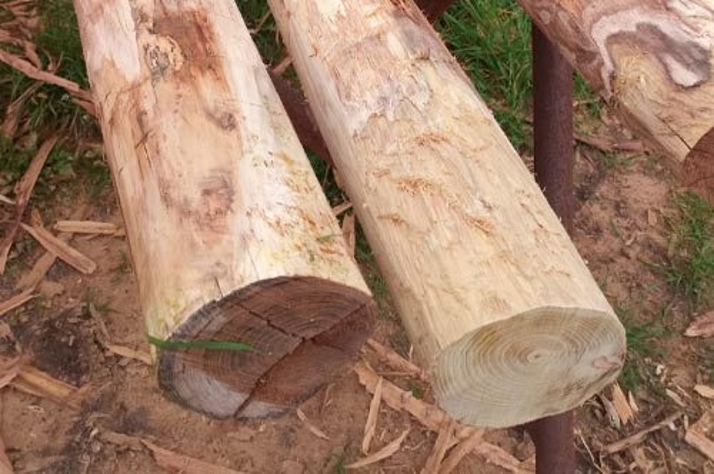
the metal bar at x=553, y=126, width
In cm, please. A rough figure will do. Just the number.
4
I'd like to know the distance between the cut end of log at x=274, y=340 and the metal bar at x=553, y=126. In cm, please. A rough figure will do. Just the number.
47
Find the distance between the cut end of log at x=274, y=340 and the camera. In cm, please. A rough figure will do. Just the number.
115
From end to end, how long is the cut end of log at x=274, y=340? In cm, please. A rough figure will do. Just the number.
17
